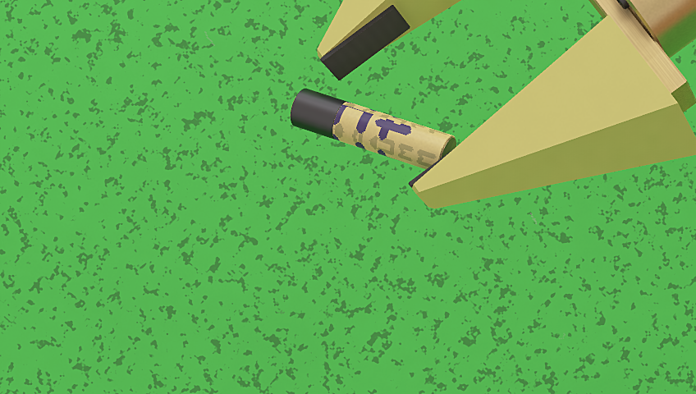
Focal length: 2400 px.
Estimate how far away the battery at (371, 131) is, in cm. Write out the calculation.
True span ≈ 1.0 cm
Opposite edges: (366, 149), (378, 111)
Span in the image = √((378 - 366)² + (149 - 111)²) = 40 px
Distance = focal length · true span / span in the image = 2400 · 1.0 / 40 = 60.0 cm
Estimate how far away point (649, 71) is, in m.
0.59
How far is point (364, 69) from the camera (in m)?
0.83
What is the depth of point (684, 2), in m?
0.60
